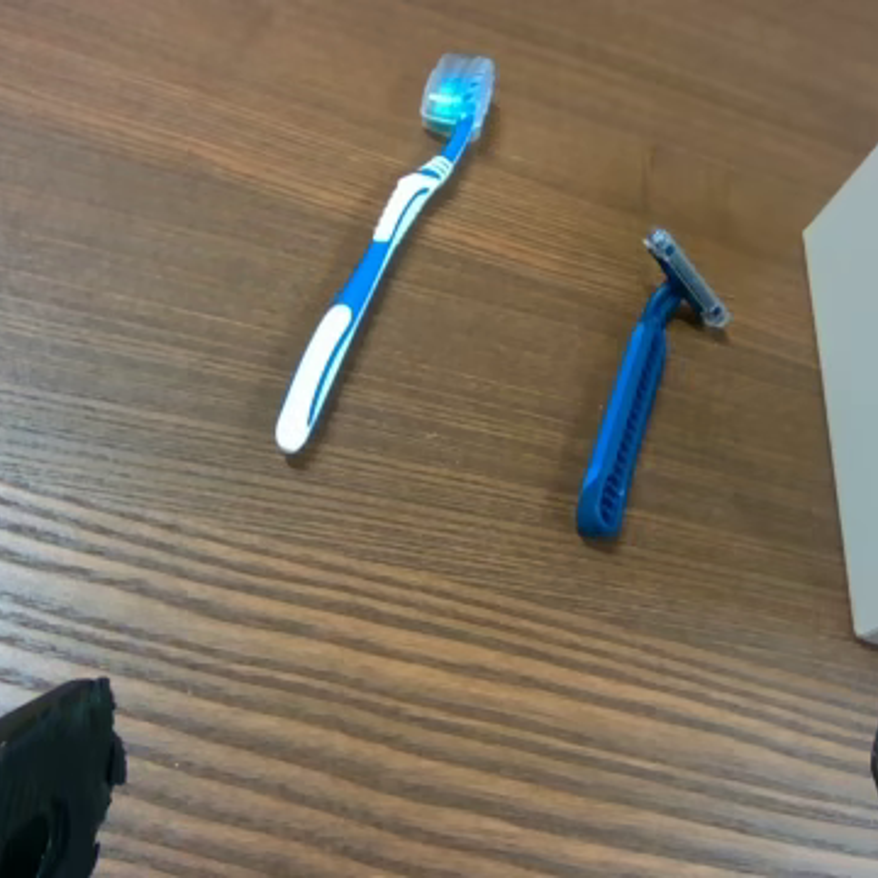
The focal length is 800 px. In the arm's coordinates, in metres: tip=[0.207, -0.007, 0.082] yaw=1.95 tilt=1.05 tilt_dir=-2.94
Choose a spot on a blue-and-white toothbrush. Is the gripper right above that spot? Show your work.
Blue-and-white toothbrush: at (459, 86)
Spot straight below the gripper: (362, 819)
Offset right in the picture ~ 0.010 m
Offset up in the picture ~ 0.252 m
Picture right, in the arm's axes = (cos(yaw), sin(yaw)) = (cos(1.95), sin(1.95)) = (-0.370, 0.929)
Picture up, in the arm's axes = (-sin(yaw), cos(yaw)) = (-0.929, -0.370)
Move = offset right * picture right + offset up * picture up = 0.010 * (-0.370, 0.929) + 0.252 * (-0.929, -0.370) = (-0.238, -0.084) m
Goal = tip + move = (0.207, -0.007) + (-0.238, -0.084) = (-0.031, -0.091) m
Distance to move = sqrt((-0.238)**2 + (-0.084)**2) = 0.252 m
Lined up (within 0.02 m)? 0.252 >= 0.02, so no
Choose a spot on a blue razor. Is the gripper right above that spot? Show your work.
Blue razor: at (610, 471)
Spot straight below the gripper: (362, 819)
Offset right in the picture ~ 0.061 m
Offset up in the picture ~ 0.094 m
Picture right, in the arm's axes = (cos(yaw), sin(yaw)) = (cos(1.95), sin(1.95)) = (-0.370, 0.929)
Picture up, in the arm's axes = (-sin(yaw), cos(yaw)) = (-0.929, -0.370)
Move = offset right * picture right + offset up * picture up = 0.061 * (-0.370, 0.929) + 0.094 * (-0.929, -0.370) = (-0.110, 0.022) m
Goal = tip + move = (0.207, -0.007) + (-0.110, 0.022) = (0.097, 0.015) m
Distance to move = sqrt((-0.110)**2 + 0.022**2) = 0.112 m
Lined up (within 0.02 m)? 0.112 >= 0.02, so no
